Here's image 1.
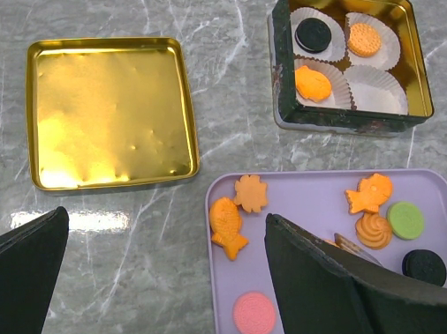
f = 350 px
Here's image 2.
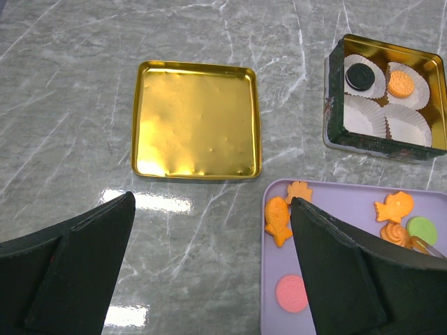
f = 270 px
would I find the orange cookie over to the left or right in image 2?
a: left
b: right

b: right

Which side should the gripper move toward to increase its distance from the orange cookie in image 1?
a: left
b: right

a: left

